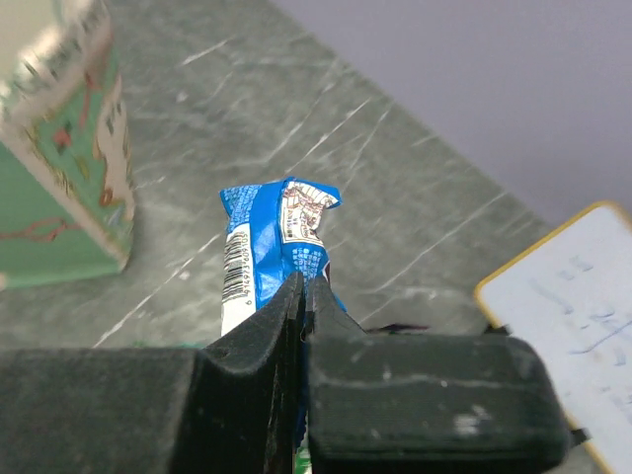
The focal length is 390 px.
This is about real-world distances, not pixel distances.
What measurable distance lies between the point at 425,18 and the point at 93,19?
447 mm

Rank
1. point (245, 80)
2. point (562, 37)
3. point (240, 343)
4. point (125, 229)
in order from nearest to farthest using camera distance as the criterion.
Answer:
point (240, 343) → point (125, 229) → point (562, 37) → point (245, 80)

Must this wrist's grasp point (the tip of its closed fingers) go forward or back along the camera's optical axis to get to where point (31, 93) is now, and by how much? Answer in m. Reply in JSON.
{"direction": "forward", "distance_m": 0.067}

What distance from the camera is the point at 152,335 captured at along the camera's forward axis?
1.322 ft

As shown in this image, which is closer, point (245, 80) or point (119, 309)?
point (119, 309)

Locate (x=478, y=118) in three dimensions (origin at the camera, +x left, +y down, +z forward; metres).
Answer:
(-0.239, -0.179, 0.595)

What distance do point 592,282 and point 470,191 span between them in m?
0.21

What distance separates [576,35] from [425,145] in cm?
24.1

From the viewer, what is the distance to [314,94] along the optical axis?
61.1 centimetres

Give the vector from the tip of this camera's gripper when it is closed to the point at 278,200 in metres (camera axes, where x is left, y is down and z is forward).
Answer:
(0.015, -0.031, 0.012)

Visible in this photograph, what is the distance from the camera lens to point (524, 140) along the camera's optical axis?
0.57 m

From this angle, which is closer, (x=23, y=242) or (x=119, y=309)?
(x=23, y=242)

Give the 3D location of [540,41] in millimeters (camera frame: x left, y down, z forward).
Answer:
(-270, -239, 478)

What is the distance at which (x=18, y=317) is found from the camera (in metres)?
0.38

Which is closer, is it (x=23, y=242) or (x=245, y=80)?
(x=23, y=242)

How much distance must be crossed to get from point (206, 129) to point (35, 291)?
0.28m

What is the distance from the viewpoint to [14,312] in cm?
37.7

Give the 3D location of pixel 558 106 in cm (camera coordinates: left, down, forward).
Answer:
(-31.5, -17.2, 51.5)

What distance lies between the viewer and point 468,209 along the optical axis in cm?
60.2

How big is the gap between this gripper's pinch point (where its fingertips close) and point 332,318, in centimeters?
5.4

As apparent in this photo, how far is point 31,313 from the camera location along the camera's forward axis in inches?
14.97

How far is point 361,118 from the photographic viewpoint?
61.7 cm

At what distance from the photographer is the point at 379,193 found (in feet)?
1.86

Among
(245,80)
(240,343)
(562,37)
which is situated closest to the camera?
(240,343)

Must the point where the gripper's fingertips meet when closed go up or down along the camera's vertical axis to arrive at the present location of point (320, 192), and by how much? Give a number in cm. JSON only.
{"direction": "up", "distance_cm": 3.5}

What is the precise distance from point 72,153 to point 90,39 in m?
0.08

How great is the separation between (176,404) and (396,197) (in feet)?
1.83
